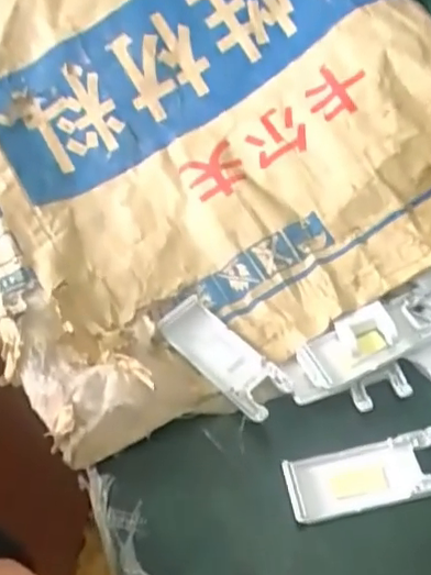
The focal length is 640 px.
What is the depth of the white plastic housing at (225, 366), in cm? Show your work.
Endpoints: (162, 317), (268, 416)
True span ≈ 10.5 cm
Span in pixels = √((268 - 162)² + (416 - 317)²) = 145 px
Distance from the camera = focal length × true span / span in pixels = 640 × 10.5 / 145 = 46.3 cm
